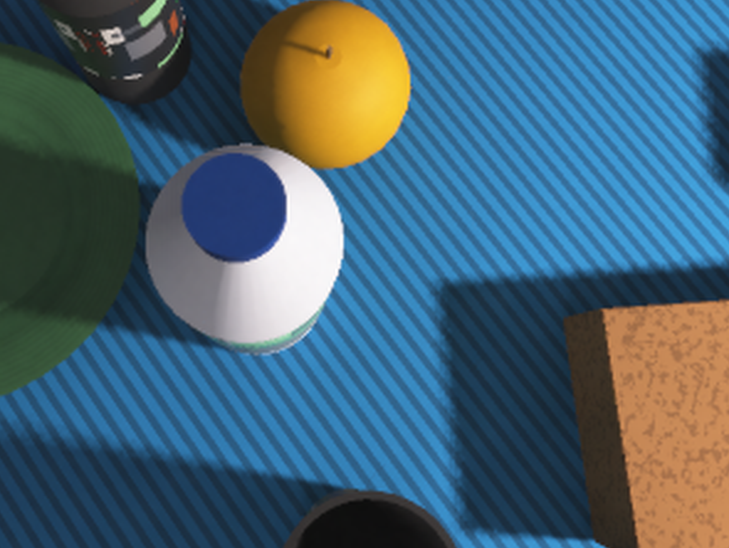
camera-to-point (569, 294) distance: 18 inches
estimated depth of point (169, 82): 18 inches
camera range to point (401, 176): 18 inches
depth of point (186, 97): 18 inches
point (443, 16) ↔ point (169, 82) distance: 6 inches
